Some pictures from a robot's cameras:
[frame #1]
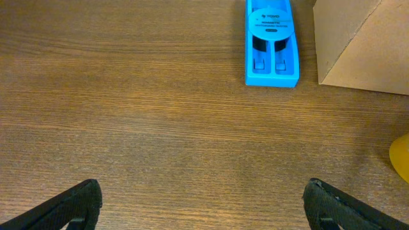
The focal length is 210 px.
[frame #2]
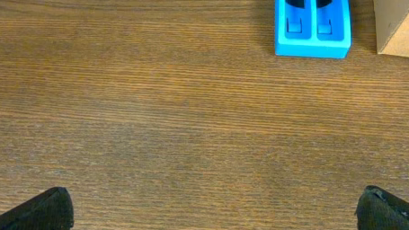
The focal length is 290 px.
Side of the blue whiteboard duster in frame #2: right.
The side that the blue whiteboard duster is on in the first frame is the right.
